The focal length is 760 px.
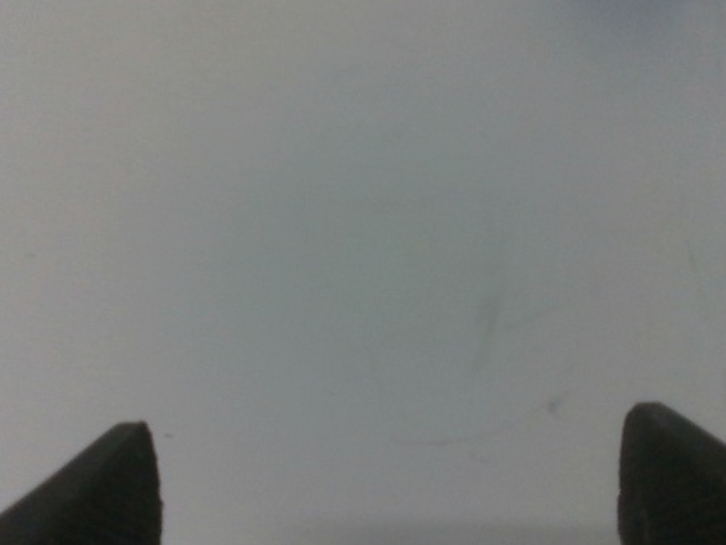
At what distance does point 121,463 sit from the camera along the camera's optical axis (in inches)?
4.06

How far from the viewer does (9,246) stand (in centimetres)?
30.9

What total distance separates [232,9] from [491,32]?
0.345 ft

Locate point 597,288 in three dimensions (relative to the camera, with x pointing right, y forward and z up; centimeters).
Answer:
(9.3, 30.2, -0.6)

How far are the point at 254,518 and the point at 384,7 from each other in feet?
0.695

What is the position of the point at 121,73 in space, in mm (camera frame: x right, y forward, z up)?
(-98, 311, 81)

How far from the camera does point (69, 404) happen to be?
307mm

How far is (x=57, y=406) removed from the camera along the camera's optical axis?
307 mm

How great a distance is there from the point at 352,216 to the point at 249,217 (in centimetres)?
4.1

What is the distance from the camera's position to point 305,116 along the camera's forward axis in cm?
30.8

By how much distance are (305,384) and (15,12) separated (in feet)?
0.628

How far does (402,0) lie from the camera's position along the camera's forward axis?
30.8 cm

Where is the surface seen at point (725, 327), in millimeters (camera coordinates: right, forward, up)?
(143, 300, -22)

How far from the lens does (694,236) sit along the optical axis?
0.990 ft

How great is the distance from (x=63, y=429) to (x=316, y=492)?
10.4 cm

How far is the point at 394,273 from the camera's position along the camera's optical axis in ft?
1.000

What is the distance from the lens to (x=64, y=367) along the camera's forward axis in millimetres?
307

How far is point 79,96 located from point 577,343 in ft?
0.732
